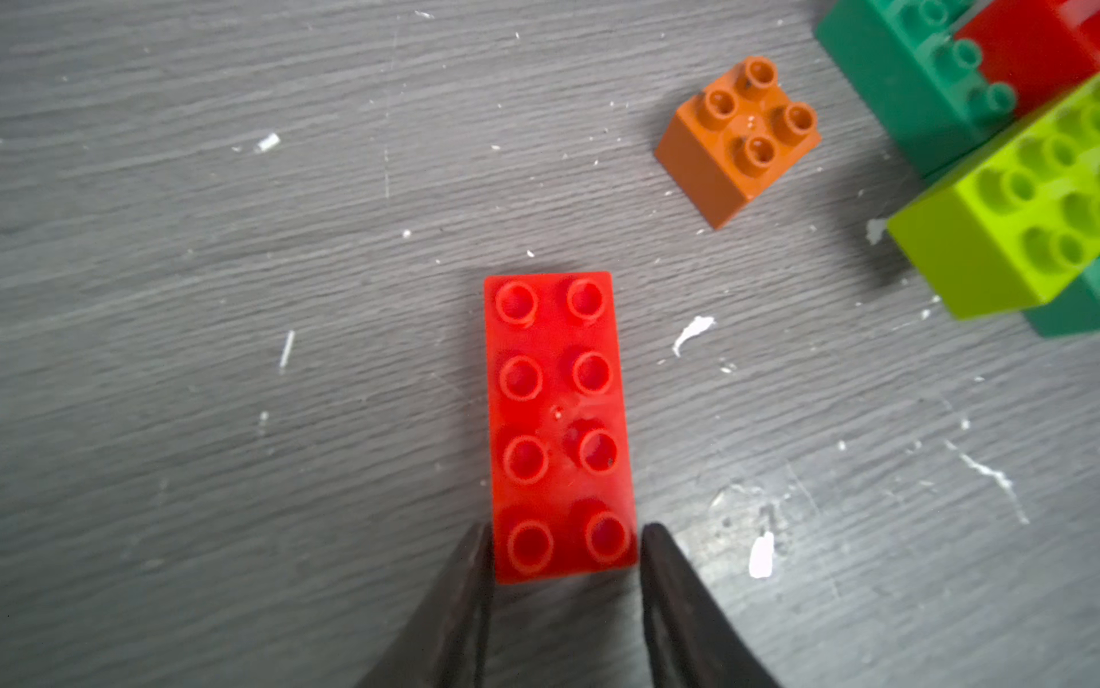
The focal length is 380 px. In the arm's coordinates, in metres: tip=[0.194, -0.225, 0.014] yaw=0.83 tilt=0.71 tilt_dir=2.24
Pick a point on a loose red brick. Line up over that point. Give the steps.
Loose red brick: pixel (557, 417)
Spot straight below the gripper: (560, 547)
Offset right in the picture ~ -0.004 m
Offset up in the picture ~ 0.029 m
Picture right, in the arm's axes = (cos(yaw), sin(yaw)) = (cos(0.83), sin(0.83)) = (0.675, 0.738)
Picture up, in the arm's axes = (-sin(yaw), cos(yaw)) = (-0.738, 0.675)
Move = offset right * picture right + offset up * picture up = -0.004 * (0.675, 0.738) + 0.029 * (-0.738, 0.675) = (-0.024, 0.017) m
New position = tip + move = (0.194, -0.225) + (-0.024, 0.017) = (0.170, -0.208) m
Length of the move = sqrt((-0.024)**2 + 0.017**2) = 0.029 m
Lined up to begin with (within 0.02 m)? 0.029 >= 0.02, so no
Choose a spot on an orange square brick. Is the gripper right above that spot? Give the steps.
Orange square brick: pixel (737, 136)
Spot straight below the gripper: (560, 547)
Offset right in the picture ~ 0.048 m
Offset up in the picture ~ 0.101 m
Picture right, in the arm's axes = (cos(yaw), sin(yaw)) = (cos(0.83), sin(0.83)) = (0.675, 0.738)
Picture up, in the arm's axes = (-sin(yaw), cos(yaw)) = (-0.738, 0.675)
Move = offset right * picture right + offset up * picture up = 0.048 * (0.675, 0.738) + 0.101 * (-0.738, 0.675) = (-0.042, 0.104) m
New position = tip + move = (0.194, -0.225) + (-0.042, 0.104) = (0.152, -0.121) m
Length of the move = sqrt((-0.042)**2 + 0.104**2) = 0.112 m
Lined up (within 0.02 m)? 0.112 >= 0.02, so no
